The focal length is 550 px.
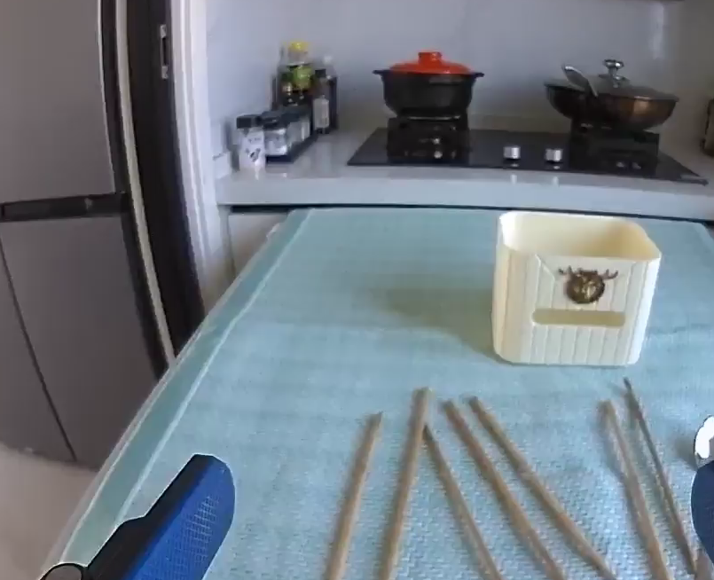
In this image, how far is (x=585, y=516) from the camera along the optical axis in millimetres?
348

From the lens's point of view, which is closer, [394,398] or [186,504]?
[186,504]

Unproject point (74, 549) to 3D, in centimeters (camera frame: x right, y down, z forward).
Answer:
(-22.4, 18.9, 34.3)

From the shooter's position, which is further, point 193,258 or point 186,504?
point 193,258

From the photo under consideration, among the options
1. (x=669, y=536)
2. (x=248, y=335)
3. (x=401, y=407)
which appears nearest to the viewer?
(x=669, y=536)

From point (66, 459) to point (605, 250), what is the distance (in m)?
1.516

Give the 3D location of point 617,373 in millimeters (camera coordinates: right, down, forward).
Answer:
(262, 85, 505)

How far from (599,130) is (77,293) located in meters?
1.211

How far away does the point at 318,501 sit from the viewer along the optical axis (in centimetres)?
39.3

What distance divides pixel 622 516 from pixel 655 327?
31.1cm

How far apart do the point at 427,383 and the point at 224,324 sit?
10.34 inches

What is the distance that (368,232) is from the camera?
0.880 meters

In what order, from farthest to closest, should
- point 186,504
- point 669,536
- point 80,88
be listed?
point 80,88 → point 669,536 → point 186,504

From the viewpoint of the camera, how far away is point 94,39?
0.876 m

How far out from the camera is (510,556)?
1.080 ft

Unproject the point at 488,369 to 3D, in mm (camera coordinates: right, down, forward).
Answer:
(130, 79, 531)

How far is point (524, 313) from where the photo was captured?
51.0 cm

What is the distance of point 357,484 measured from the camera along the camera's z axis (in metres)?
0.402

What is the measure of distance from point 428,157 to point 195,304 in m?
0.558

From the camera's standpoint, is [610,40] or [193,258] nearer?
[193,258]

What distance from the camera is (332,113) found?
1.410 meters

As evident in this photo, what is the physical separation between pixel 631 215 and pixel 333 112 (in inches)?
33.04

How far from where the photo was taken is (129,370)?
1.183 meters
